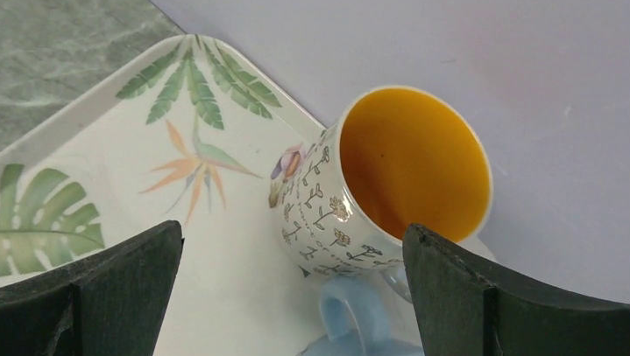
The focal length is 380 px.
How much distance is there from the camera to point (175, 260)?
0.468 ft

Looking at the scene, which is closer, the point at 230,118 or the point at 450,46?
the point at 450,46

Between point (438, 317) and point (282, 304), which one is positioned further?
point (282, 304)

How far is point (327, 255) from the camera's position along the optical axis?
0.705 ft

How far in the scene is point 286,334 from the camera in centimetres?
25.2

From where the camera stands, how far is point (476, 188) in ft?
0.636

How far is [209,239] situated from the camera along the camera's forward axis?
10.14 inches

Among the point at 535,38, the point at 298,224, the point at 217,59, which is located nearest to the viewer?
the point at 535,38

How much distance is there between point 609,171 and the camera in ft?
0.623

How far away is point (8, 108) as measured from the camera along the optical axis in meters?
0.248

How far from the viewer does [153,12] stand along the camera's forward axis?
0.998 ft

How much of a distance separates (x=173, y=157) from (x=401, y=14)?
6.92 inches

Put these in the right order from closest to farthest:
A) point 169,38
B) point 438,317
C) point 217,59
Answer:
point 438,317 → point 169,38 → point 217,59

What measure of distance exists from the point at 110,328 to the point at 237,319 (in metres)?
0.160

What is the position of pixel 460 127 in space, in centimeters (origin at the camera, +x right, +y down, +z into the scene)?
(7.5, -2.6, 19.7)

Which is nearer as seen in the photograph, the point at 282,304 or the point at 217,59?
the point at 282,304

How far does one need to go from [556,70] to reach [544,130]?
35 millimetres

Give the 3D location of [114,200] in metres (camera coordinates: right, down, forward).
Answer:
(-0.133, 0.015, 0.247)

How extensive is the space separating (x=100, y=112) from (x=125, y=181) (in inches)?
2.09

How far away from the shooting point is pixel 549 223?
0.234m

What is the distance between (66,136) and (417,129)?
0.225m

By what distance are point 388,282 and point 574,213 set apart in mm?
130

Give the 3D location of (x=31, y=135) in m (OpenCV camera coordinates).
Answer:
(-0.177, -0.027, 0.230)
